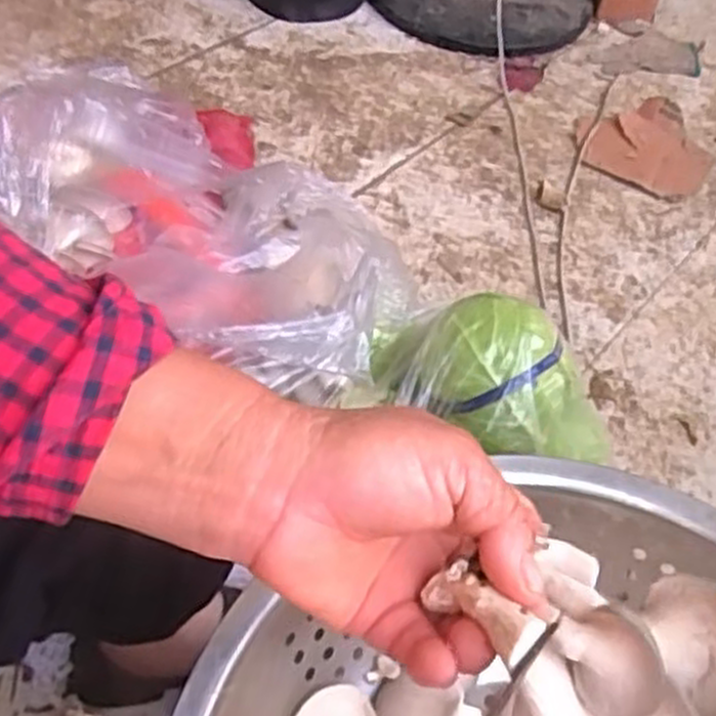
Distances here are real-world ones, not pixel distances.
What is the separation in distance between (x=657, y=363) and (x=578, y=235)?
0.215 meters

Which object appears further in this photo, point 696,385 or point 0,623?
point 696,385

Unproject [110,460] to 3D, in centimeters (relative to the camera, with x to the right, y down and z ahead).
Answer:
(-8.4, 3.4, 28.2)

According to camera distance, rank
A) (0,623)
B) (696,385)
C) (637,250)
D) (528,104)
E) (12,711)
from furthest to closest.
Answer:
(528,104)
(637,250)
(696,385)
(12,711)
(0,623)

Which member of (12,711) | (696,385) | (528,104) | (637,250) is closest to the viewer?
(12,711)

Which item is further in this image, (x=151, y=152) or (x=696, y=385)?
(x=696, y=385)

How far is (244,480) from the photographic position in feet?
0.924

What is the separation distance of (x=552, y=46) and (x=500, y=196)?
14.55 inches

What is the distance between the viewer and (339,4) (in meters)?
1.277

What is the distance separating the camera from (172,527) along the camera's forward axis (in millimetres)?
292

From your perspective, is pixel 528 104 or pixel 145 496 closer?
pixel 145 496

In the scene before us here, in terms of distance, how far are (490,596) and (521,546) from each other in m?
0.020

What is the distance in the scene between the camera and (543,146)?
1.184 metres

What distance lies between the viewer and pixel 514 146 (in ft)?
3.851

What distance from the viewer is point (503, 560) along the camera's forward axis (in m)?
0.280

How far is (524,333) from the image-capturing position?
27.63 inches

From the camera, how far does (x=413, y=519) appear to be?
281mm

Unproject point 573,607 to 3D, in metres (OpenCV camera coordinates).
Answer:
(0.073, 0.084, 0.281)

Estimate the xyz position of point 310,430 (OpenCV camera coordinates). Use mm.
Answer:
(-16, 25, 286)

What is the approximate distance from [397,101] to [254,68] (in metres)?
0.228

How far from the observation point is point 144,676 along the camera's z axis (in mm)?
664

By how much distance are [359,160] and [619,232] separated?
0.373 meters

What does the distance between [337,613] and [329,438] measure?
65 millimetres
